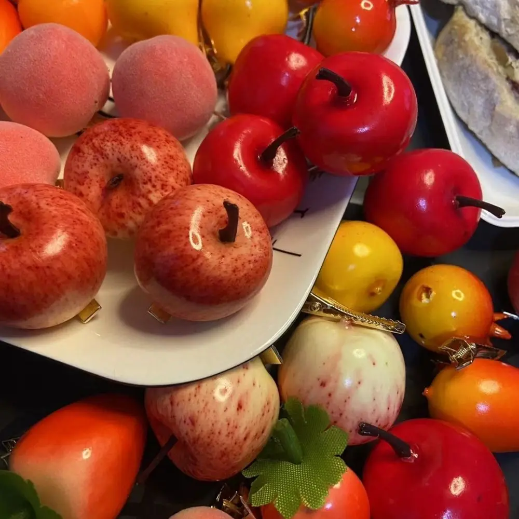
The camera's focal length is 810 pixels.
Q: What is the distance between the camera and the pink peach located at (166, 84)?
A: 0.05 m
B: 0.23 m
C: 0.11 m
D: 0.50 m
A: B
Q: how wide the speckled pink apple located at (216, 420) is?
A: 0.24 m
B: 0.03 m
C: 0.07 m
D: 0.13 m
A: B
Q: Does the red cherry located at (355, 113) measure less than 0.068 m from side to side?
A: Yes
B: No
A: A
